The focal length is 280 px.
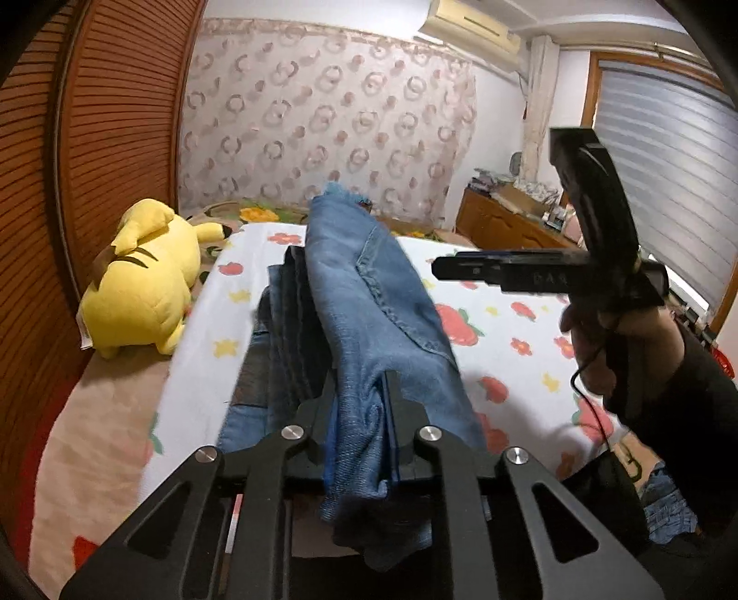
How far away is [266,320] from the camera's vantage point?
255 mm

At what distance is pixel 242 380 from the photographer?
19.7 cm

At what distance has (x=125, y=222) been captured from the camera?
16.56 inches

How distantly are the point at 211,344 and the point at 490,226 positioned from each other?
210.1 centimetres

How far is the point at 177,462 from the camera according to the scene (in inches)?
5.27

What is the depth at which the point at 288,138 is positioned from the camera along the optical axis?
5.456 feet

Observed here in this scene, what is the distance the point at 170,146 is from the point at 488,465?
124.6 centimetres

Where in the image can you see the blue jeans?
(365, 300)

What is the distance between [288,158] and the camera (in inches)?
68.72

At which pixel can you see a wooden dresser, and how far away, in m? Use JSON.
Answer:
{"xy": [508, 226], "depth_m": 1.725}

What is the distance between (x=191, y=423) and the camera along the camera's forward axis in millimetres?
160

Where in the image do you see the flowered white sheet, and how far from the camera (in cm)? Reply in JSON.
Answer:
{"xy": [508, 333], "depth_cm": 33.2}

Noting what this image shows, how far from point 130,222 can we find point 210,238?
0.258 m

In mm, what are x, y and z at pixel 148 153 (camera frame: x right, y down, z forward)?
(-699, -520, 636)

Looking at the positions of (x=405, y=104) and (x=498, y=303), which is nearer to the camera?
(x=498, y=303)

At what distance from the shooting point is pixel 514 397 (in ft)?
0.786

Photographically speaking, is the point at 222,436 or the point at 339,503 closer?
the point at 339,503

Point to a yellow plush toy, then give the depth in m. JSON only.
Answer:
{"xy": [143, 286], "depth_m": 0.368}

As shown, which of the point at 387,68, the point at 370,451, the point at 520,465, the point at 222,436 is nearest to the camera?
the point at 520,465

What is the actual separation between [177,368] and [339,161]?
1997 millimetres

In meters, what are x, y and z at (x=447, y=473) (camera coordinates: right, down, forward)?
(0.021, 0.040, 0.060)
